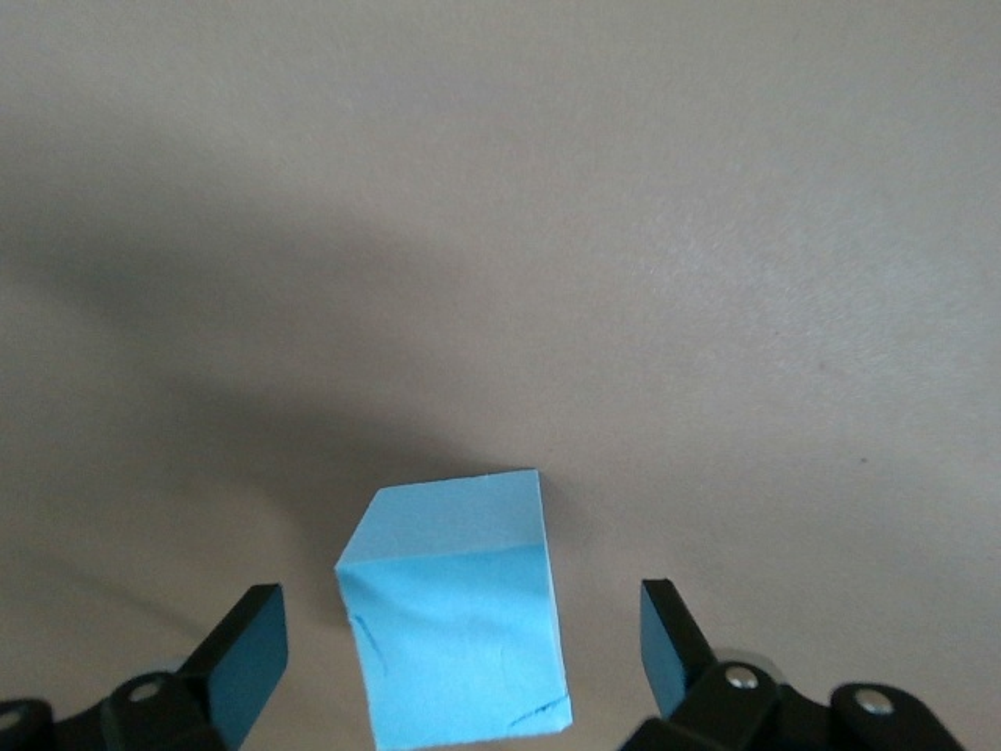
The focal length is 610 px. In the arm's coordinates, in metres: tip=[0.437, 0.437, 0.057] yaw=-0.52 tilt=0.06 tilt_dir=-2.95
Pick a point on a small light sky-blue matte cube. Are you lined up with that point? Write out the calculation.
Small light sky-blue matte cube: pixel (443, 567)
Where the gripper would land: (464, 598)
Offset right in the image ≈ -0.004 m
Offset up in the image ≈ 0.014 m
Image right, in the arm's axes = (cos(yaw), sin(yaw)) = (cos(-0.52), sin(-0.52)) = (0.868, -0.497)
Image up, in the arm's axes = (-sin(yaw), cos(yaw)) = (0.497, 0.868)
Move = offset right * image right + offset up * image up = -0.004 * (0.868, -0.497) + 0.014 * (0.497, 0.868) = (0.003, 0.014) m
New position = tip + move = (0.437, 0.437) + (0.003, 0.014) = (0.440, 0.451) m
Distance to move = sqrt(0.003^2 + 0.014^2) = 0.014 m
Lined up (within 0.02 m)? 0.014 < 0.02, so yes
